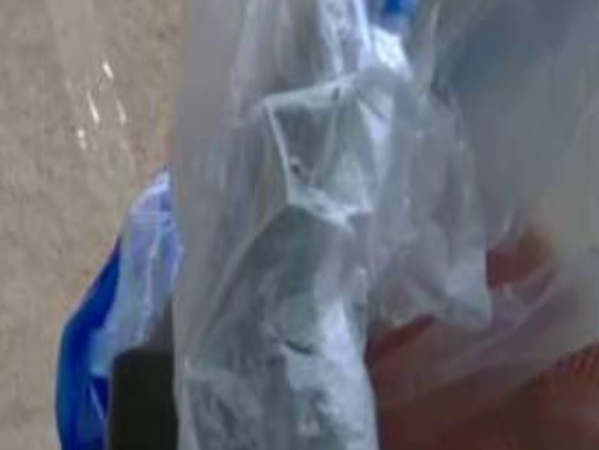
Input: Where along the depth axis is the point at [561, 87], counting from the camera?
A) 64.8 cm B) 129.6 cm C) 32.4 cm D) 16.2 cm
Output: D) 16.2 cm
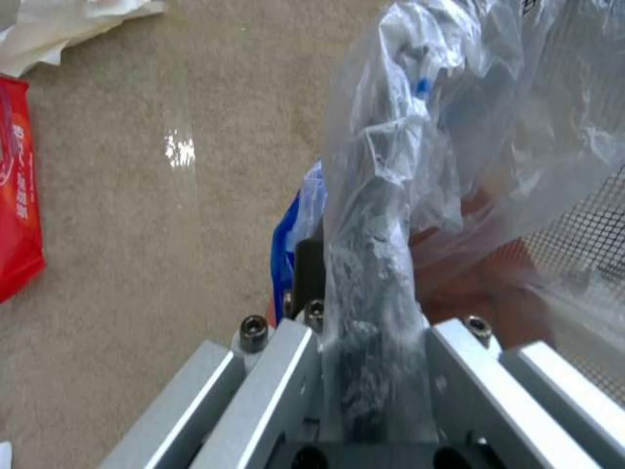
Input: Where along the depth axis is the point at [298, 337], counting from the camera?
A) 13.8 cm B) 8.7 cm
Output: B) 8.7 cm
